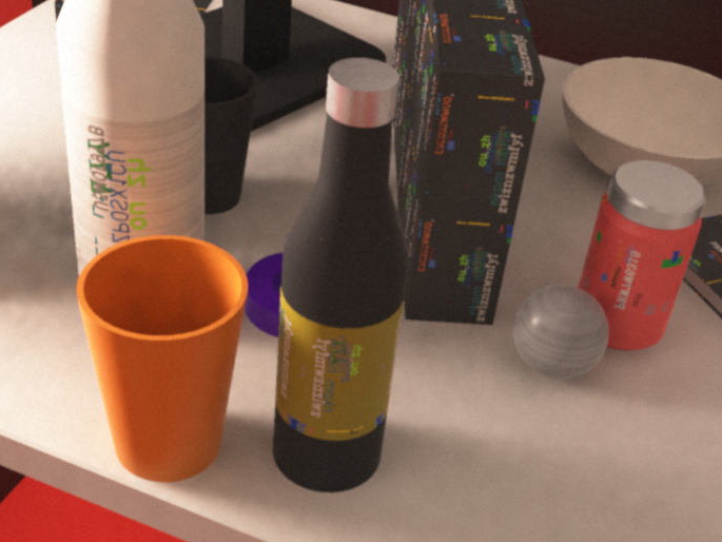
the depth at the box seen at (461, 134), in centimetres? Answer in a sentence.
The estimated depth of the box seen at (461, 134) from the camera is 62 centimeters.
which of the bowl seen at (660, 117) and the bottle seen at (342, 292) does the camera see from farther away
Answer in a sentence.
Comparing the bottle seen at (342, 292) and the bowl seen at (660, 117), the more distant object is the bowl.
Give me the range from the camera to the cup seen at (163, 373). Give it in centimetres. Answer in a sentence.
The distance from the camera to the cup seen at (163, 373) is 52 centimeters.
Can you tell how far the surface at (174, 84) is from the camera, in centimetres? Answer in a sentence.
In this image, the depth of the surface at (174, 84) is roughly 57 centimeters.
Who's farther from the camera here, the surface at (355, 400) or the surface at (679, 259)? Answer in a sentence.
Between the surface at (355, 400) and the surface at (679, 259), the greater distance from the camera belongs to the surface at (679, 259).
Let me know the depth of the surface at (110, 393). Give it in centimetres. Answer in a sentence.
The surface at (110, 393) sits 54 centimeters from the camera.
